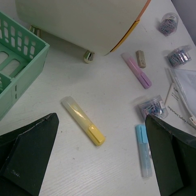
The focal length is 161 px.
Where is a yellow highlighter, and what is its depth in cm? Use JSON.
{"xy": [83, 120], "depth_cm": 32.0}
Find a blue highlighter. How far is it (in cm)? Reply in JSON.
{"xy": [143, 151], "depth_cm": 36.8}
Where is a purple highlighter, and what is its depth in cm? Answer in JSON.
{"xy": [136, 70], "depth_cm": 44.3}
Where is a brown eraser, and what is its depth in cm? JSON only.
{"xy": [141, 58], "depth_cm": 47.6}
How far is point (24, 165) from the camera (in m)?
0.092
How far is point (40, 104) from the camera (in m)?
0.304
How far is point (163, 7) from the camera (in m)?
0.665
